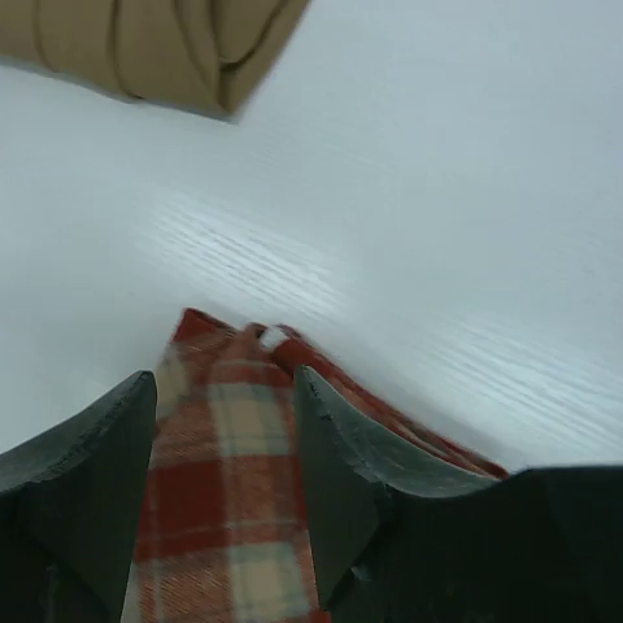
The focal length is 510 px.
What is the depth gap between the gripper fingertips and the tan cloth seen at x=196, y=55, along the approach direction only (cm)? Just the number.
25

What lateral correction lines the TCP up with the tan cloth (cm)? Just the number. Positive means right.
-2

